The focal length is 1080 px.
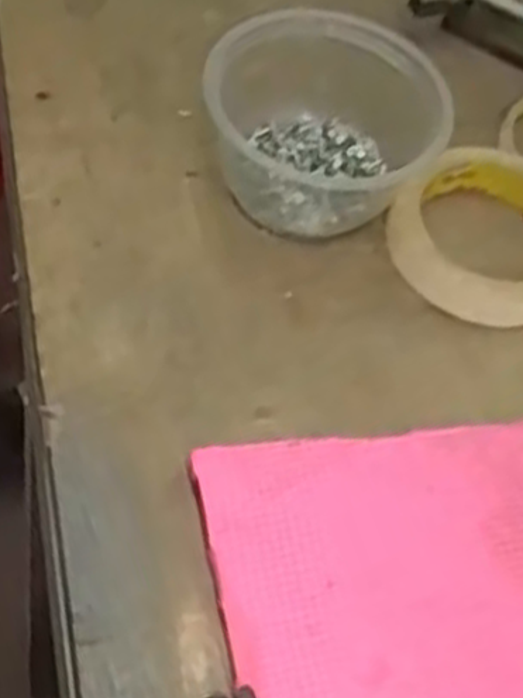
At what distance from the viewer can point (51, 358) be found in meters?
0.471

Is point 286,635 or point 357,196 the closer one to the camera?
point 286,635

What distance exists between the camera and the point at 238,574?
422 millimetres

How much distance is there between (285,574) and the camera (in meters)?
0.424

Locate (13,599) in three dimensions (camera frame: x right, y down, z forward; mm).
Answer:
(-238, 242, 1011)

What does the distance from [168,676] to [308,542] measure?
0.077 m

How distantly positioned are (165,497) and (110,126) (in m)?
0.211

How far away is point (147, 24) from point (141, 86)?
0.046 meters

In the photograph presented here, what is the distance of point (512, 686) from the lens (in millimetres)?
415

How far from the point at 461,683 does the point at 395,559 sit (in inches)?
2.08

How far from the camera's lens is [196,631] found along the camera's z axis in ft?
1.359

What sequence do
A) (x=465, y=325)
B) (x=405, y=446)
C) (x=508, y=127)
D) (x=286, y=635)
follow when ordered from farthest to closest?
(x=508, y=127) → (x=465, y=325) → (x=405, y=446) → (x=286, y=635)

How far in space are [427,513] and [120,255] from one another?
0.187 meters

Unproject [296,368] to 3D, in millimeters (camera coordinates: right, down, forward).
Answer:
(16, 9, 492)

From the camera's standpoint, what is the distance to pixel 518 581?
1.444 ft

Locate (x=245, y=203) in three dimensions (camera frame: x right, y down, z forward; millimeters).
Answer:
(-8, -71, 534)

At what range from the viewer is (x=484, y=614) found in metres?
0.429

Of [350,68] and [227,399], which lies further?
[350,68]

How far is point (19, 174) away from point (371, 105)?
0.598 feet

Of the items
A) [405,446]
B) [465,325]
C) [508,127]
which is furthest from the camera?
[508,127]

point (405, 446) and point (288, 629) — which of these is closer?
point (288, 629)

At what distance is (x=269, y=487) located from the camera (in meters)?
0.441

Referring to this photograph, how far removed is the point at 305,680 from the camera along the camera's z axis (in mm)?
402
